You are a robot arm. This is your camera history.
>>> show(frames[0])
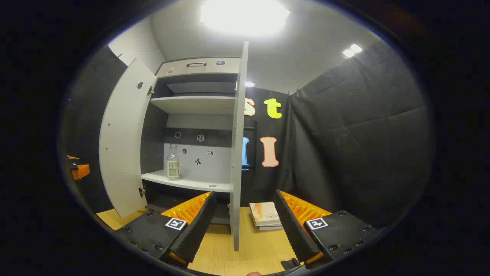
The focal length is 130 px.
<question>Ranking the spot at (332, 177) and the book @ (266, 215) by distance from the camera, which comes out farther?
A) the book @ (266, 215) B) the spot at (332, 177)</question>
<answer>B)</answer>
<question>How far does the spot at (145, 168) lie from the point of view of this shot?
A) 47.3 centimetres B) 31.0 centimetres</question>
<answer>A)</answer>
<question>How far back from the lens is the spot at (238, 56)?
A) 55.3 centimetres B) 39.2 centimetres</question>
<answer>A)</answer>
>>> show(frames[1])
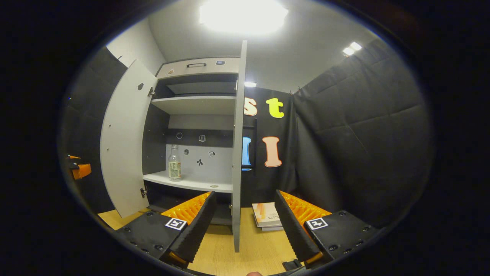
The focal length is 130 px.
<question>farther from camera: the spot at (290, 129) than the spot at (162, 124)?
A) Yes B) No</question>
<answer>A)</answer>
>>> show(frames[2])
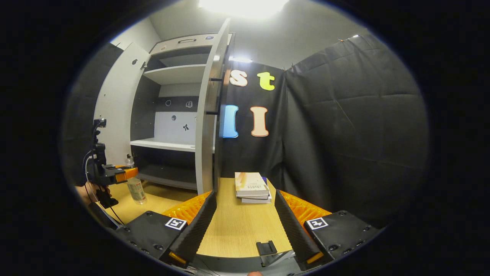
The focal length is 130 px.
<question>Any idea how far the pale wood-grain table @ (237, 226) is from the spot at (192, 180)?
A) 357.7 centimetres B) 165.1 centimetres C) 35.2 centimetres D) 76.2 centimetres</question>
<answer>C)</answer>
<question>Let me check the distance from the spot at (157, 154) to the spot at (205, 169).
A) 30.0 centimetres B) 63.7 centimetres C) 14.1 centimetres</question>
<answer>B)</answer>
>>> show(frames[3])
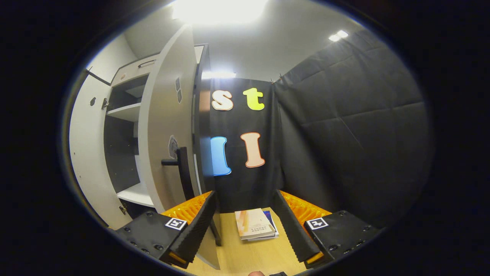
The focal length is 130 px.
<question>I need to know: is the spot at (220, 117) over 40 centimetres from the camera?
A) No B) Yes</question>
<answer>B)</answer>
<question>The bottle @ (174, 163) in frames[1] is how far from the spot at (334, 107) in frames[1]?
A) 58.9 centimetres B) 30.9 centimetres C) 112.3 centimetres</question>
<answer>C)</answer>
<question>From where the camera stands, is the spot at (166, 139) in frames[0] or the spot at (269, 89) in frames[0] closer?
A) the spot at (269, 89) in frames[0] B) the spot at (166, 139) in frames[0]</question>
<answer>B)</answer>
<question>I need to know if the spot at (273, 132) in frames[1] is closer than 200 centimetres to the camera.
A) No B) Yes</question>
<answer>B)</answer>
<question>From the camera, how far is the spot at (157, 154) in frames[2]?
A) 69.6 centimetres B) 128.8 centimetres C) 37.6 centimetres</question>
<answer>A)</answer>
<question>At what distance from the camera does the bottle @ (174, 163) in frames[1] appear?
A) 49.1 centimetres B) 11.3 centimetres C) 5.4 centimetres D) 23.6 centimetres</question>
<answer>A)</answer>
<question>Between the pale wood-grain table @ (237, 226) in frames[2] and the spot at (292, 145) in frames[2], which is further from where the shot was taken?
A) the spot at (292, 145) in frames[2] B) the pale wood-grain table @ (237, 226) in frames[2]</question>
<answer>A)</answer>
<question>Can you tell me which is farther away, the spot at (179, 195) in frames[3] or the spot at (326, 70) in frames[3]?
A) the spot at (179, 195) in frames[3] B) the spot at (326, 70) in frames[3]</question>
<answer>B)</answer>
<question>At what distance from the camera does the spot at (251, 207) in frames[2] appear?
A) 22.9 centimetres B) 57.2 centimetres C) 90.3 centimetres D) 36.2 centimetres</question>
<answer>B)</answer>
